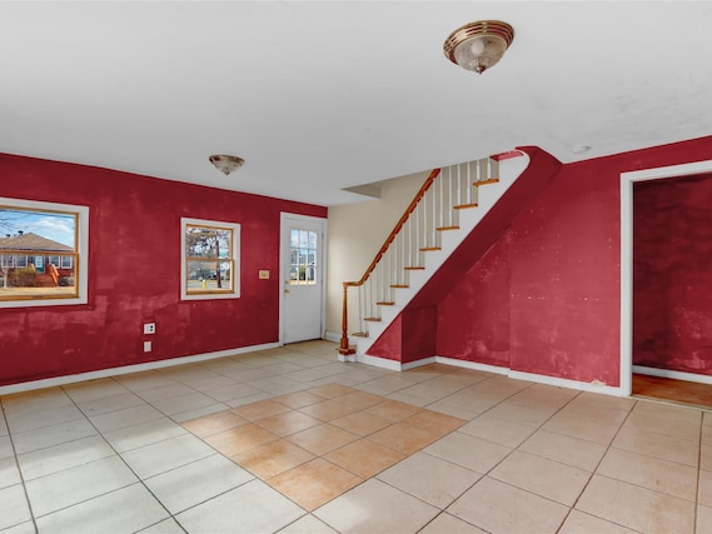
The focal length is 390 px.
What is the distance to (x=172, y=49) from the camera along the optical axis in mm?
2226

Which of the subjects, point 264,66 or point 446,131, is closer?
point 264,66

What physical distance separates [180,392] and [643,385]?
5.26 metres

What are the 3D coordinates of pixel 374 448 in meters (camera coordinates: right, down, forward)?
(0.15, 1.38, 2.94)

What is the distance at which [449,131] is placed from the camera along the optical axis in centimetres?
343

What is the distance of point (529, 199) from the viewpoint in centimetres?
463

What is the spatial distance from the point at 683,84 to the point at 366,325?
452cm

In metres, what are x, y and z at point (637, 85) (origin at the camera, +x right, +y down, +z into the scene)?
(1.90, -1.22, 2.53)

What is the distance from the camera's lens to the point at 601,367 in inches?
162

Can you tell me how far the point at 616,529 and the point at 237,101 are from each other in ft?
11.7

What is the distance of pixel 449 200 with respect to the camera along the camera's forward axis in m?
5.31

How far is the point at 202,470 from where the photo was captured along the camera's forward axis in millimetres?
2659

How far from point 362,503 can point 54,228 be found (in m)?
4.56

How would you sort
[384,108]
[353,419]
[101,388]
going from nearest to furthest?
1. [384,108]
2. [353,419]
3. [101,388]

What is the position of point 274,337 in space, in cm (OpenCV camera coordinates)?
(-137, 119, 664)

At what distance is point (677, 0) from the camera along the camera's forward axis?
1.73 metres

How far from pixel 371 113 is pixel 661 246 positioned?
4250 millimetres

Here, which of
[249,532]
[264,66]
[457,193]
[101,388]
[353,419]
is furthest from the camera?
[457,193]

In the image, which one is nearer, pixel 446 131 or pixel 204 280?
pixel 446 131

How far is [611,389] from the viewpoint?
404cm

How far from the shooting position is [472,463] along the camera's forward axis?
2694 mm

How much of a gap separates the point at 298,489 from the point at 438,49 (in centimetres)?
274

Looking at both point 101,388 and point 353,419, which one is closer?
point 353,419
